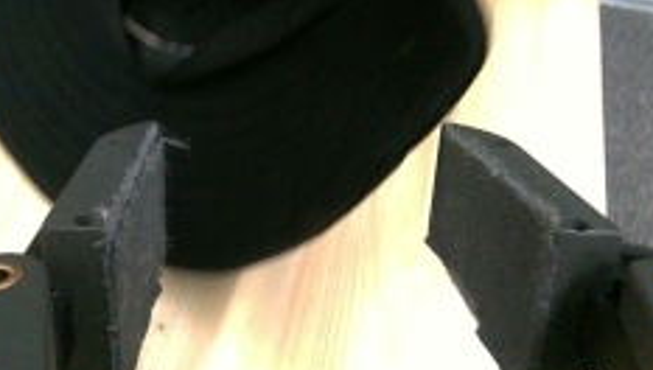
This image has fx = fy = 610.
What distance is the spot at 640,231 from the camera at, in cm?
103.6

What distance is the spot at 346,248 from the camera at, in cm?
23.4

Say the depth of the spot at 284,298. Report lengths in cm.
22.2

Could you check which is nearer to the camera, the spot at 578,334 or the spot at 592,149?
spot at 578,334

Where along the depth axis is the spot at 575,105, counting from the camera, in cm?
27.9

